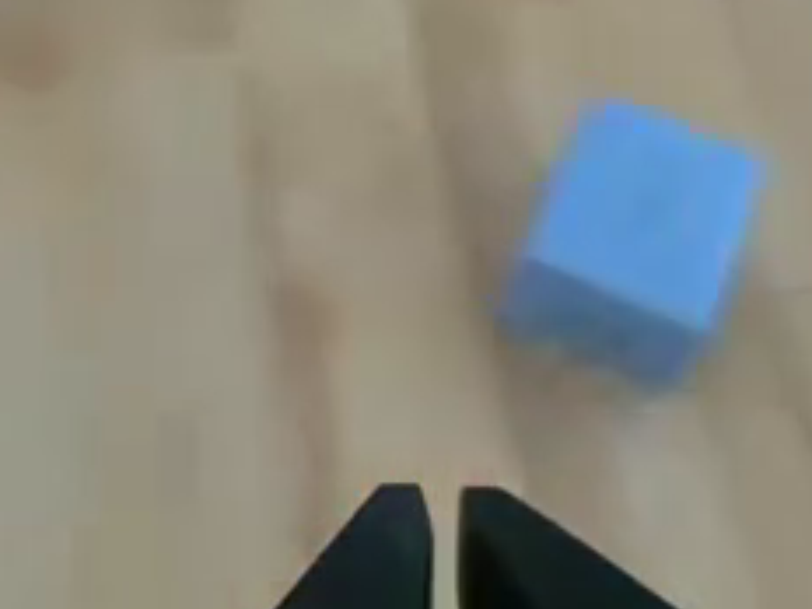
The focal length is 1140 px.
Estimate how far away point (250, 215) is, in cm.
28.4
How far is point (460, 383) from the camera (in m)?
0.27
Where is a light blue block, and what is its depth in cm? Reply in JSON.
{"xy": [617, 295], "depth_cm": 24.9}
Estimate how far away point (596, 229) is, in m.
0.26
